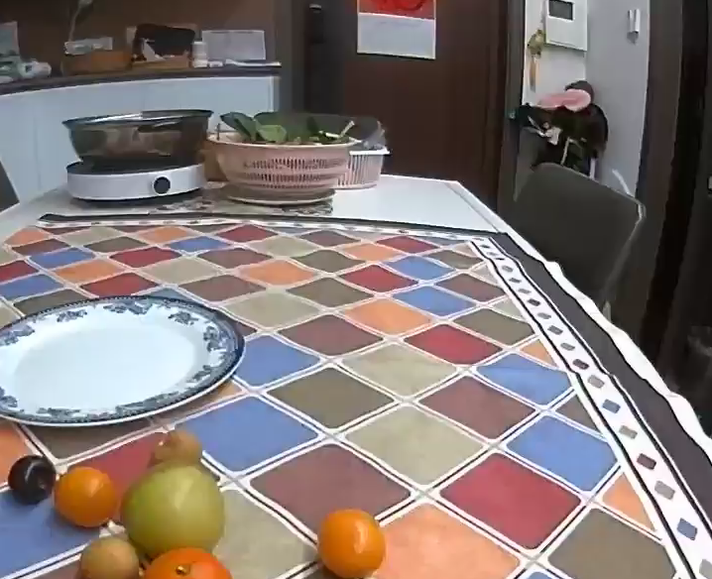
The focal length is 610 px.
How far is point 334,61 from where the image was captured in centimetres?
247.5

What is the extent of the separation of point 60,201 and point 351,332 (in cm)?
72.7

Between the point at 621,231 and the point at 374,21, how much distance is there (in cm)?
195.4

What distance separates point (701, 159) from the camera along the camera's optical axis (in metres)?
1.806

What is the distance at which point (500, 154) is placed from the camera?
2.513 meters

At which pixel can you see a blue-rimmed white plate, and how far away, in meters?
(103, 361), 0.437 meters

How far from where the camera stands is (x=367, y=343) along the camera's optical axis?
51.2 cm

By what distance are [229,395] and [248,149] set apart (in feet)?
1.896

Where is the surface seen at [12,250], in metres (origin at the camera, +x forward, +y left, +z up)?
(0.720, 0.446, 0.067)

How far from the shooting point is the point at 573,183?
96.2 centimetres

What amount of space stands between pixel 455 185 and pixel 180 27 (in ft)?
4.775

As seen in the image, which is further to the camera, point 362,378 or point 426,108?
point 426,108

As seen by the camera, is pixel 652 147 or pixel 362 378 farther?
pixel 652 147

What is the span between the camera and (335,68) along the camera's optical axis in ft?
8.154

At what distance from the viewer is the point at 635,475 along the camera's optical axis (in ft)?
1.218

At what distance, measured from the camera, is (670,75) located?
5.747ft

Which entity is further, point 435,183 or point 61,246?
point 435,183

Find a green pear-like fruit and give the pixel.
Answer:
(175, 511)

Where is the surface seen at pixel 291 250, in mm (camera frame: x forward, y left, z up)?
(749, 78, 48)
